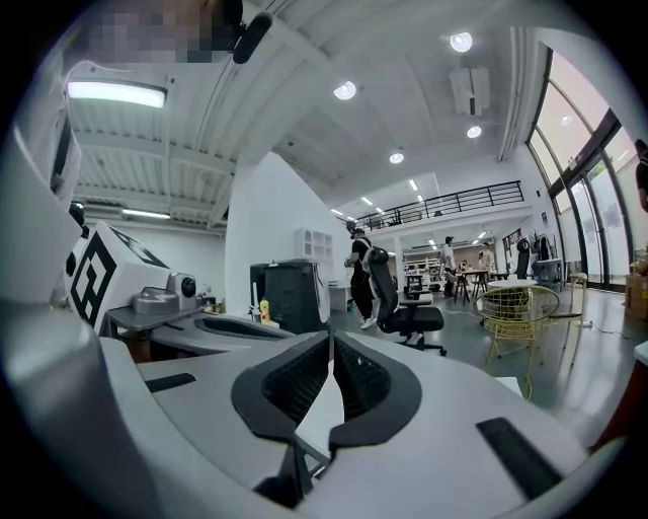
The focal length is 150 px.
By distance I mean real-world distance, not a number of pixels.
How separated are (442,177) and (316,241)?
5.393 m

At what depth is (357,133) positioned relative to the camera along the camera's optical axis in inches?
158.65

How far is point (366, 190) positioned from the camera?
6.049 m

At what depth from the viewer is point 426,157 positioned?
4.443 m

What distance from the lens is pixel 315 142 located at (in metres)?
4.384

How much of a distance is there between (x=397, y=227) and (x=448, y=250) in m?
2.183

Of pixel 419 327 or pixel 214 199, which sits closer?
pixel 419 327

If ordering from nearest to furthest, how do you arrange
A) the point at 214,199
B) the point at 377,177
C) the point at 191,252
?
the point at 214,199, the point at 191,252, the point at 377,177

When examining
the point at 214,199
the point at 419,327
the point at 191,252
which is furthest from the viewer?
the point at 191,252

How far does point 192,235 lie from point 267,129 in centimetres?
398.5

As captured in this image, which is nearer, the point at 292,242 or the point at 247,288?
the point at 247,288

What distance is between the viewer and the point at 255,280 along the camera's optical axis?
6.244 ft

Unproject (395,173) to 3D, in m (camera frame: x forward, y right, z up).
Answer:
(5.298, 2.572, 3.333)

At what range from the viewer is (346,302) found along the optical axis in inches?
130.97

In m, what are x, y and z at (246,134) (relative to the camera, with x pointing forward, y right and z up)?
(1.418, -1.009, 1.509)

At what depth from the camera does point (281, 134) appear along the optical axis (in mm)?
1288

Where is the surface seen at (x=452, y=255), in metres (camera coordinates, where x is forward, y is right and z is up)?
(3.516, 3.319, 0.077)

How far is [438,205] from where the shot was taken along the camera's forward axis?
475.5 centimetres

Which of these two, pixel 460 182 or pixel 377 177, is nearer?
pixel 460 182

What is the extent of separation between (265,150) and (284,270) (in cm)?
141.9

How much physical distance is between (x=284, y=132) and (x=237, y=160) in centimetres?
108.8

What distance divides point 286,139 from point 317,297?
5.155 meters

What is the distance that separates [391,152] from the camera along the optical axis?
15.538 feet
